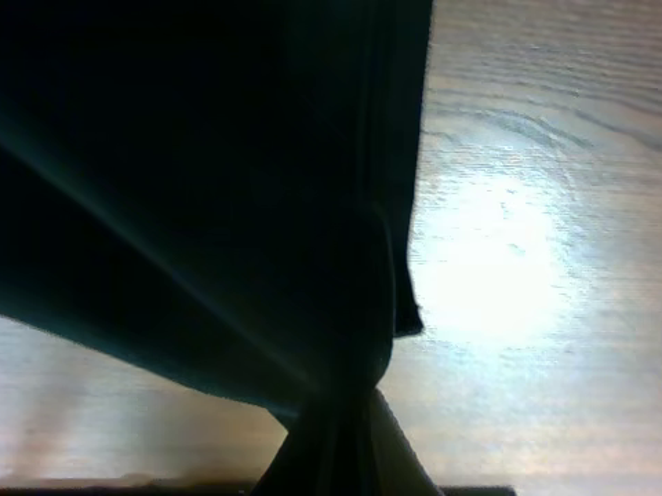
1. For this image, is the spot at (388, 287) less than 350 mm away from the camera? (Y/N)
Y
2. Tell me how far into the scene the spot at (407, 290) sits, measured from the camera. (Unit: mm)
I'd estimate 243 mm.
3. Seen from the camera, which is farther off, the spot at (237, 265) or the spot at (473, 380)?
The spot at (473, 380) is further away.
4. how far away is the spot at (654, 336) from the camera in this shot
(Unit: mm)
Approximately 267 mm.
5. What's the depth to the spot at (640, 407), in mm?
Depth: 309 mm.
